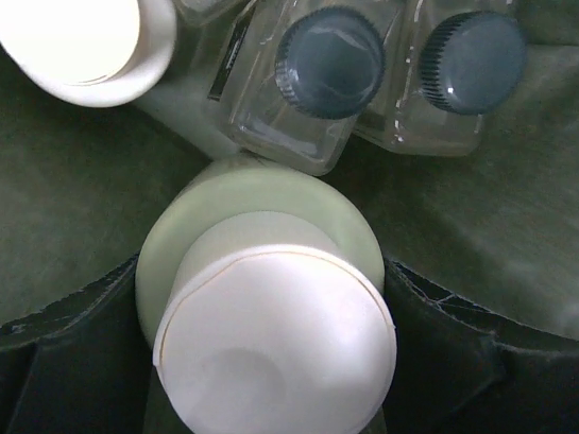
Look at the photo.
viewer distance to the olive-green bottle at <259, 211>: 11 cm
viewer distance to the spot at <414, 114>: 17 cm
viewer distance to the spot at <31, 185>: 16 cm
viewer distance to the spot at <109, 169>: 21 cm
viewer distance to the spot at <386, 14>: 15 cm
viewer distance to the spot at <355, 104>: 15 cm
